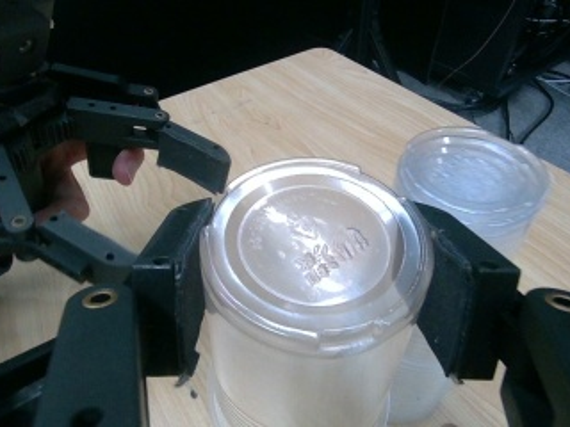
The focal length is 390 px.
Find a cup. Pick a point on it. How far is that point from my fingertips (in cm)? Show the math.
Where the fingertips would meet: pixel (297, 235), depth ≈ 11.2 cm
Cup: pixel (317, 249), depth ≈ 7.8 cm
Forward = object depth - fingertip depth = 7.8 - 11.2 = -3.4 cm
Right of the fingertips ≈ 0.1 cm
Down from the fingertips ≈ 0.1 cm
Total distance = √(forward² + right² + down²) = √((-3.4)² + 0.1² + 0.1²) = 3.4 cm
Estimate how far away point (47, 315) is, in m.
0.315
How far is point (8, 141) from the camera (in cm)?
16.7
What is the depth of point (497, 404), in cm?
25.0
